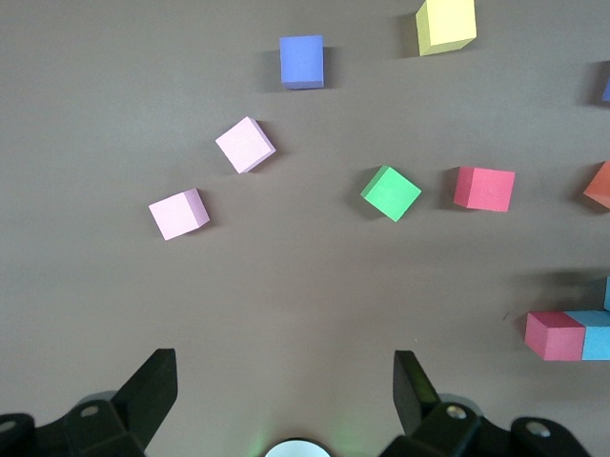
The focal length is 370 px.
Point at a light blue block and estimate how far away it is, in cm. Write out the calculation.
Pixel: (596, 349)
Opposite edges: (587, 310), (587, 359)
Apparent span = 359 - 310 = 49 px
True span: about 8.4 cm
Distance from the camera = focal length * true span / apparent span = 370 * 8.4 / 49 = 63.4 cm
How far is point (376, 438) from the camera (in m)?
0.71
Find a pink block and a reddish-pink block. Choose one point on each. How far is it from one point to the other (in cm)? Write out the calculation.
Pink block: at (246, 147), depth: about 54.4 cm
Reddish-pink block: at (554, 335), depth: about 58.8 cm
Difference across the image: about 56.7 cm
Depth difference = 58.8 - 54.4 = 4.4 cm
Total distance = sqrt(difference across the image^2 + depth difference^2) = sqrt(56.7^2 + 4.4^2) = 56.9 cm
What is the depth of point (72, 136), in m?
0.61
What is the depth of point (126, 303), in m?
0.67
